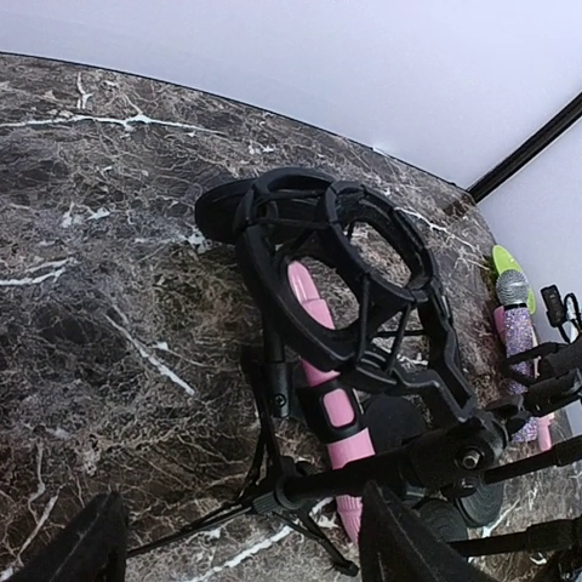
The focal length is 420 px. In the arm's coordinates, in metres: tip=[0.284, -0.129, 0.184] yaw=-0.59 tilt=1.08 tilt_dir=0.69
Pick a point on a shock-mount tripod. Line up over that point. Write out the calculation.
Shock-mount tripod: at (262, 241)
Going straight down, the gripper lands at: (106, 521)
Gap right in the image ≈ 0.002 m
Gap up in the image ≈ 0.077 m
Image right, in the arm's axes = (cos(yaw), sin(yaw)) = (cos(-0.59), sin(-0.59)) = (0.831, -0.556)
Image up, in the arm's axes = (-sin(yaw), cos(yaw)) = (0.556, 0.831)
Move = gap right × image right + gap up × image up = 0.002 × (0.831, -0.556) + 0.077 × (0.556, 0.831) = (0.044, 0.063) m
Target = tip + move = (0.284, -0.129) + (0.044, 0.063) = (0.328, -0.066) m
Distance to move = √(0.044² + 0.063²) = 0.077 m
Already lined up (within 0.02 m)? 0.077 ≥ 0.02, so no
